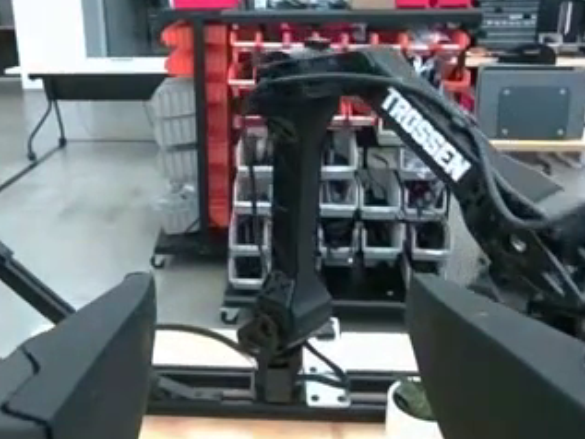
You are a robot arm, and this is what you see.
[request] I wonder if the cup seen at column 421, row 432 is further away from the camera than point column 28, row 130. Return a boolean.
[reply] false
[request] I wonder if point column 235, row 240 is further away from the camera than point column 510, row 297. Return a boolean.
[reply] true
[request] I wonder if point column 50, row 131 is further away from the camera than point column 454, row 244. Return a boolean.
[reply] true
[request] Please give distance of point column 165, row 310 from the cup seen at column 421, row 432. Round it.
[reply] about 1.9m
